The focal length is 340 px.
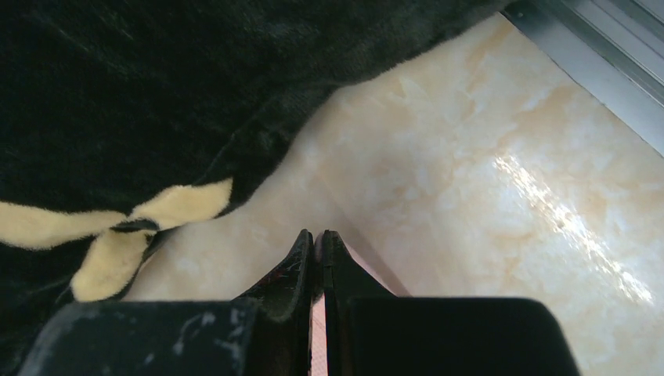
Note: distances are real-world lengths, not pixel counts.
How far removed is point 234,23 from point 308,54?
3.7cm

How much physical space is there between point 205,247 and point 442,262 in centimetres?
18.8

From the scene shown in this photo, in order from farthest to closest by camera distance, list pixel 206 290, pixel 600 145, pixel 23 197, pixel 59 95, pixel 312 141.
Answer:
1. pixel 206 290
2. pixel 312 141
3. pixel 600 145
4. pixel 23 197
5. pixel 59 95

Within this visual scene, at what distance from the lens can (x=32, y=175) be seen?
0.475ft

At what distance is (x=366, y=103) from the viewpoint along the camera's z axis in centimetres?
23.1

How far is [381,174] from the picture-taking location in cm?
22.9

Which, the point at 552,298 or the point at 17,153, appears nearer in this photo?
the point at 17,153

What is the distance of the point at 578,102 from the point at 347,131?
13.7 cm

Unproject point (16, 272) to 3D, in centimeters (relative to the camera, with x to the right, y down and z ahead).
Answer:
(-17.4, 4.5, 18.5)

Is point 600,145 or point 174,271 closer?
point 600,145

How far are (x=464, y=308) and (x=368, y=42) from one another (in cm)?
15.3

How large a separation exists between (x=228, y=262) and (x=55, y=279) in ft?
0.360

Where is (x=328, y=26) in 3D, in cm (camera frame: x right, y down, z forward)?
(-0.2, -7.0, 14.4)

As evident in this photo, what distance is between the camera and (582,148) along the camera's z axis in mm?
190

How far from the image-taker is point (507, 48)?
0.661 feet

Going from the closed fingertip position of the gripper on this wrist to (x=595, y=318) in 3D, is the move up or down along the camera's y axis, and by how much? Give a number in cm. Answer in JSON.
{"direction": "down", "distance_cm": 5.3}

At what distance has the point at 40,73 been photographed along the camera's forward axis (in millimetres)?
118

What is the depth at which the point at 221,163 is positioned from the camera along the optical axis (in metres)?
0.184

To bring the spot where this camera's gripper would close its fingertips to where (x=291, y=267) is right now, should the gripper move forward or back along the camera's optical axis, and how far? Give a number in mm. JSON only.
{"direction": "back", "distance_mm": 50}

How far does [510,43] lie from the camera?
0.201m

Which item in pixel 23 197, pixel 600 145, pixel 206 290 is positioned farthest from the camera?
pixel 206 290

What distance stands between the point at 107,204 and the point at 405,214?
0.175 m

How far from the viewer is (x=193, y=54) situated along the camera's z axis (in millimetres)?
133

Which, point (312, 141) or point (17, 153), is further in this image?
point (312, 141)

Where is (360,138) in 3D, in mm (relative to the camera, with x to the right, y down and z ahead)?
(19, -36, 233)

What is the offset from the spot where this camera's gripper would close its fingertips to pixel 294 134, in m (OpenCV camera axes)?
(-0.018, -0.053, 0.050)

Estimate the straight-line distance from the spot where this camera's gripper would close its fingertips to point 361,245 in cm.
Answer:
9.2
